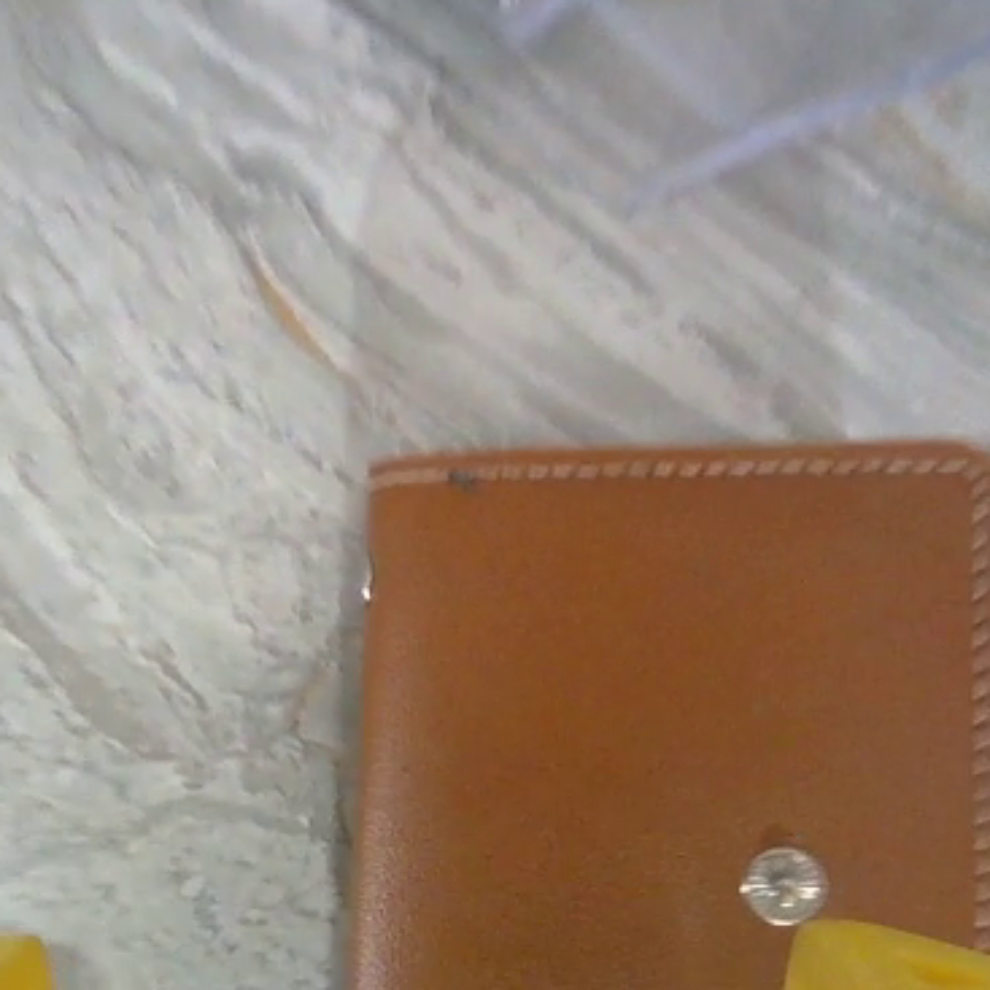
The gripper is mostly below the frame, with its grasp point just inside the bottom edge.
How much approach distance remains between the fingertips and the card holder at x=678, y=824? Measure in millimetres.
About 33 mm.
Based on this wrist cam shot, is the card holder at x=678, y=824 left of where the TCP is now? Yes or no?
no
